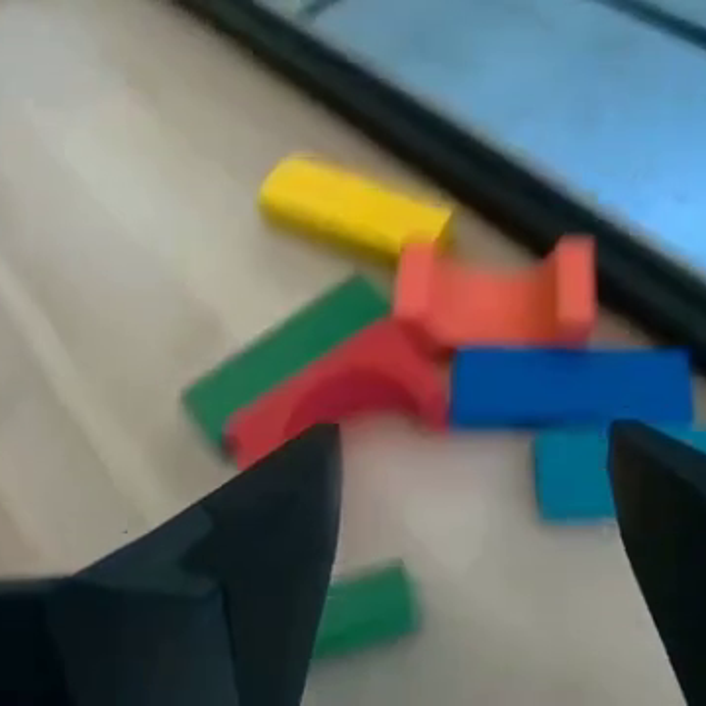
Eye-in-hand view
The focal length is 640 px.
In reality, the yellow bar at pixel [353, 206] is 30mm wide.
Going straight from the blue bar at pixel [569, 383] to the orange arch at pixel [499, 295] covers 39mm.
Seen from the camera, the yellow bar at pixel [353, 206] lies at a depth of 240mm.
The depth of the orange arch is 214mm.
